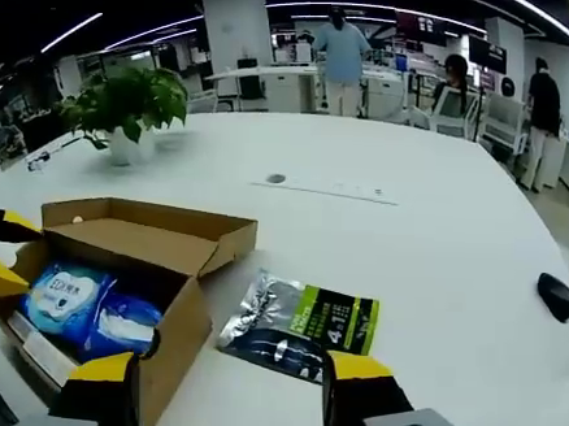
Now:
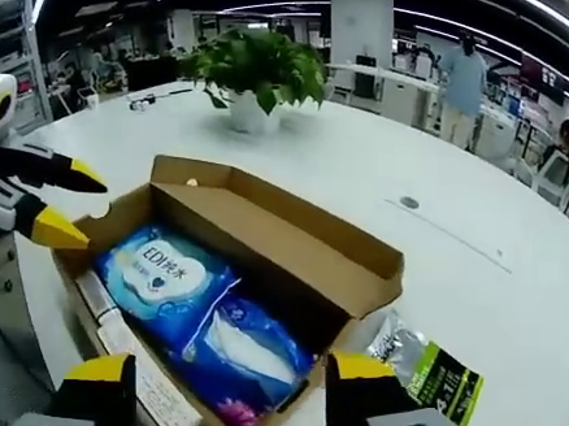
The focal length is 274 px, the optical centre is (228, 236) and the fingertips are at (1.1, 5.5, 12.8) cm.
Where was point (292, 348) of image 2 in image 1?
[157, 316]
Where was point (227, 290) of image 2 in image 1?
[108, 291]
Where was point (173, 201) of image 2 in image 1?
[64, 239]
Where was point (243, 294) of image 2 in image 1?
[126, 292]
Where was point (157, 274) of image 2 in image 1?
[61, 297]
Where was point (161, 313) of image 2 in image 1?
[68, 323]
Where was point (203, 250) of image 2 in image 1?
[91, 268]
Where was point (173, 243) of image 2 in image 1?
[70, 271]
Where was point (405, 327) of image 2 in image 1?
[279, 280]
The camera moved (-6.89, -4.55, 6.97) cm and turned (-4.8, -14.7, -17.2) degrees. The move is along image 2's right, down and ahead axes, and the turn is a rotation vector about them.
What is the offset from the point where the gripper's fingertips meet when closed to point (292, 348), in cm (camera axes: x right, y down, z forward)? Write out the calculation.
Match in image 1: (157, 316)
Lens distortion: too large to triangulate
Depth by eye ≈ 20.0 cm
Right of the camera ≈ 5.1 cm
Down from the camera ≈ 8.9 cm
From the fingertips = (right, down, depth) - fingertips = (5.1, 8.9, 20.0) - (1.1, 5.5, 12.8) = (4.0, 3.4, 7.2) cm
If I closed now, would that point be between the fingertips? no
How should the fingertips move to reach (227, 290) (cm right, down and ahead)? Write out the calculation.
Match in image 1: (108, 291)
Lens distortion: small
Without the rotation = (108, 291) rotated by (4.8, 14.7, 17.2) degrees = (178, 240)
Disparity in y = 240 - 290 = -50 px
Pixels from centre = 240 - 236 = 4 px
Depth = (focal length * move down - pixels from centre * move ahead) / disparity = (274 * (-4.55) - 4 * 6.97) / (-50) = (-1246.7 - 27.88) / (-50) = -1274.58 / (-50) = 25.5 cm
Right of the camera = (x - centre x) * depth / focal length = (227 - 228) * 25.5 / 274 = -0.1 cm
Down from the camera = (y - centre y) * depth / focal length = (290 - 236) * 25.5 / 274 = 5.0 cm
From the fingertips = (right, down, depth) - fingertips = (-0.1, 5.0, 25.5) - (1.1, 5.5, 12.8) = (-1.2, -0.5, 12.7) cm
If I closed now, would that point be between the fingertips? no
